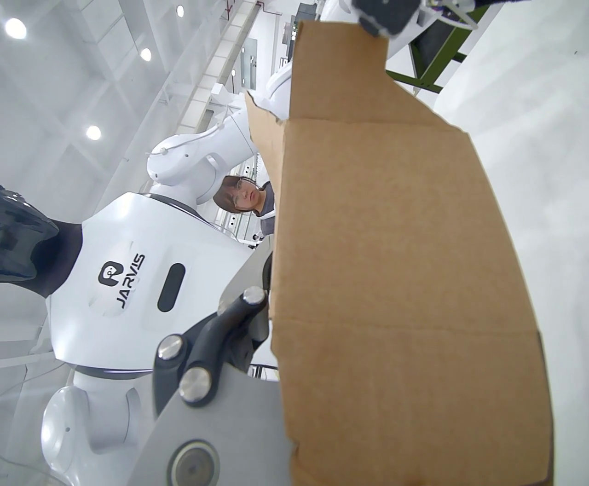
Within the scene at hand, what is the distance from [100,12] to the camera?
10.289 feet

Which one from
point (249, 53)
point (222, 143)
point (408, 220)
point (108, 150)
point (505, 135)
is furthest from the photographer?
point (249, 53)

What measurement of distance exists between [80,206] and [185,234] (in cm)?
489.3

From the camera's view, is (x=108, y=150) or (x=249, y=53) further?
(x=249, y=53)

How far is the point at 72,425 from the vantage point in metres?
0.260

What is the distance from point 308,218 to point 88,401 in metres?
0.463

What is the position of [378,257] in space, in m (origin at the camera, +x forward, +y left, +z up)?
(0.063, -0.026, -0.008)

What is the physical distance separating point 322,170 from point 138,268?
1.019 feet

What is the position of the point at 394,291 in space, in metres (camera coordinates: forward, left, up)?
(0.059, -0.029, -0.017)

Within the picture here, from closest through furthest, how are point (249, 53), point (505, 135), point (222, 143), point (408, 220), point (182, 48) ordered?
point (408, 220) → point (505, 135) → point (222, 143) → point (182, 48) → point (249, 53)

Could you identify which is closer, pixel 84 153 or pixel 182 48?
pixel 84 153

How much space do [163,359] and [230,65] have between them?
706.4 cm

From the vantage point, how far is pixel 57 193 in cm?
334.7

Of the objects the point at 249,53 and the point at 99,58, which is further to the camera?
the point at 249,53

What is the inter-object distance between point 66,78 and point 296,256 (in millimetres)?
5273

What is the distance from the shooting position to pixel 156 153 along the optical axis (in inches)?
16.83

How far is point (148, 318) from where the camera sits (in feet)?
0.947

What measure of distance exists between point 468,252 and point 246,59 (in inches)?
281.59

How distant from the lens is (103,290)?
0.897ft

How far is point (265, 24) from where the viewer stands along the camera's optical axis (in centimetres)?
537.0

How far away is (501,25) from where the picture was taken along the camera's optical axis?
0.992ft

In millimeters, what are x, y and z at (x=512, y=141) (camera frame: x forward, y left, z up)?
(282, -316, 124)

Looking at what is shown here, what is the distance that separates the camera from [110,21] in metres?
3.326
